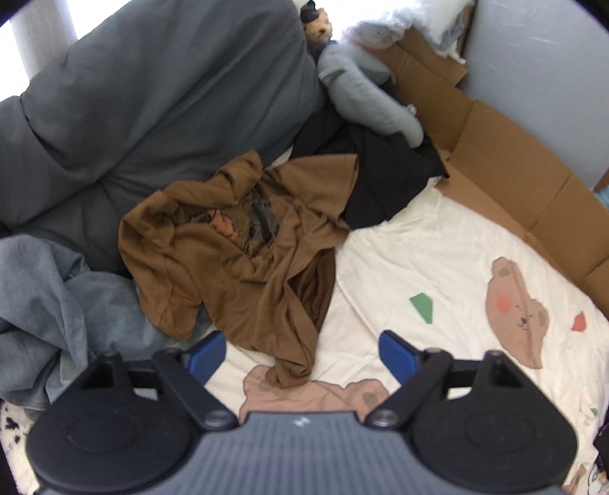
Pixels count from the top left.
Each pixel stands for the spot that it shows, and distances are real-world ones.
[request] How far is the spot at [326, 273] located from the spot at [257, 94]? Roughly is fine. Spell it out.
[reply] two hundred ninety-seven millimetres
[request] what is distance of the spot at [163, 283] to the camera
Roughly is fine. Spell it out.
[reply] three hundred fifty-one millimetres
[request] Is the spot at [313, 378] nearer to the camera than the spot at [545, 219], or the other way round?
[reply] the spot at [313, 378]
